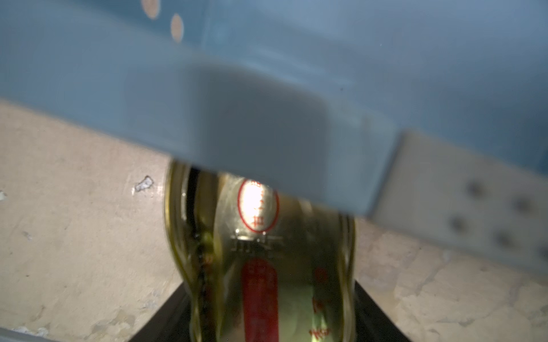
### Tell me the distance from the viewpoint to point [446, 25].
Roughly 9.8cm

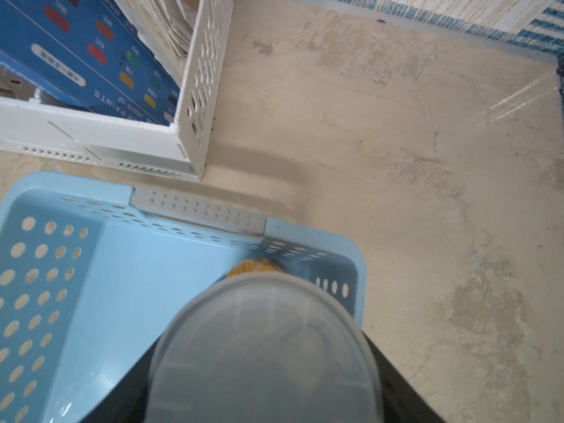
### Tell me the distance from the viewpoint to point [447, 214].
Roughly 26.8cm

